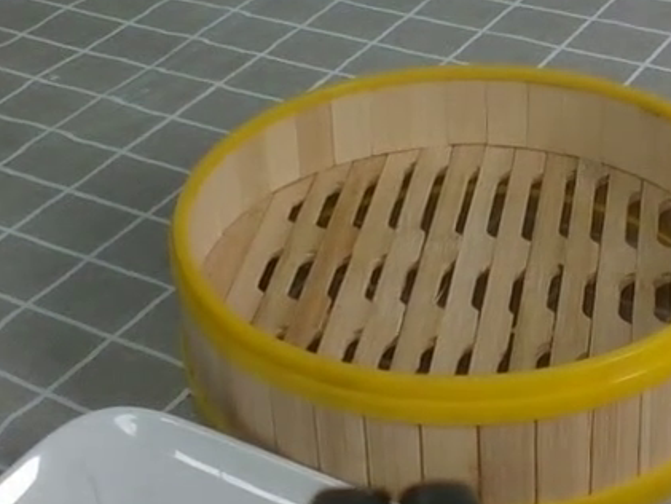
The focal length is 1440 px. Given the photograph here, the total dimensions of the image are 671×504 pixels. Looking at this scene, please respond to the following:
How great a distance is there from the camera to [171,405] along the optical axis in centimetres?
55.6

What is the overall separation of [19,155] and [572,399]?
1.209ft

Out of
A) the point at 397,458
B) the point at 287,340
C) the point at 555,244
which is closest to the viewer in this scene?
the point at 397,458

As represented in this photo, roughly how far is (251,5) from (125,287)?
0.294 meters

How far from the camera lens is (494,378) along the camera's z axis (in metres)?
0.456

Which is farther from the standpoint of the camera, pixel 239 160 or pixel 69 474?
pixel 239 160

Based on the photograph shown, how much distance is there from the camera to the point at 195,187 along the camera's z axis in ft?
1.833

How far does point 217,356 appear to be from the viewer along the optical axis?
0.502 meters

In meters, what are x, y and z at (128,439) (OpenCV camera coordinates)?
(-0.072, 0.065, 0.506)

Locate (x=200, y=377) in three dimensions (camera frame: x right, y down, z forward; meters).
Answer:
(-0.049, 0.045, 0.525)

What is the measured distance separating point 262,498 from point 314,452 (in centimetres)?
2.4

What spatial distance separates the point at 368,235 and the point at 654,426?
160mm

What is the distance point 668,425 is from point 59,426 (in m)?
0.225

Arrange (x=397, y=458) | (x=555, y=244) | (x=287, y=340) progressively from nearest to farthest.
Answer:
(x=397, y=458) → (x=287, y=340) → (x=555, y=244)

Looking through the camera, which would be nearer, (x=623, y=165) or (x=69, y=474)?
(x=69, y=474)

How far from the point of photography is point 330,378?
46.5 cm

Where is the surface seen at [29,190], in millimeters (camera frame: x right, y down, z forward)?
(-147, -30, 695)

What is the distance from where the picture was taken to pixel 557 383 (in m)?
0.456

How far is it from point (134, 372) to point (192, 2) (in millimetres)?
359

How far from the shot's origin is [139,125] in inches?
29.34

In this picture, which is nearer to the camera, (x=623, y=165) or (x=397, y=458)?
(x=397, y=458)

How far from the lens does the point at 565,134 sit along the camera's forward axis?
621 millimetres

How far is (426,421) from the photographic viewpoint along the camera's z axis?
18.12 inches
